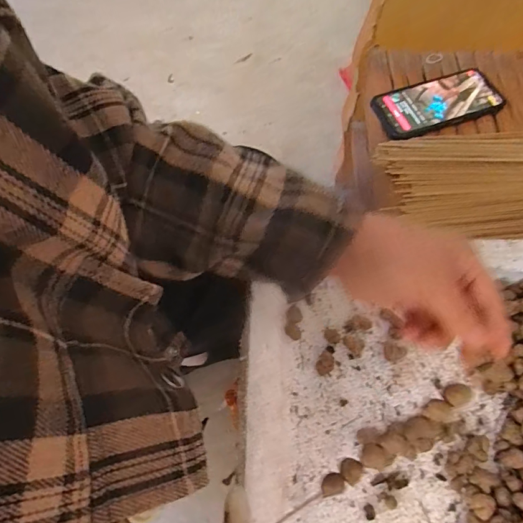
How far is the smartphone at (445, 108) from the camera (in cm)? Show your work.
Edge pixels: (379, 122), (495, 87)
True size across the line of sight ≈ 16.0 cm
Apparent size = √((495 − 379)² + (122 − 87)²) = 121 px
Focal length ≈ 400 px
Distance = focal length × true size ÷ apparent size = 400 × 16.0 ÷ 121 = 52.9 cm
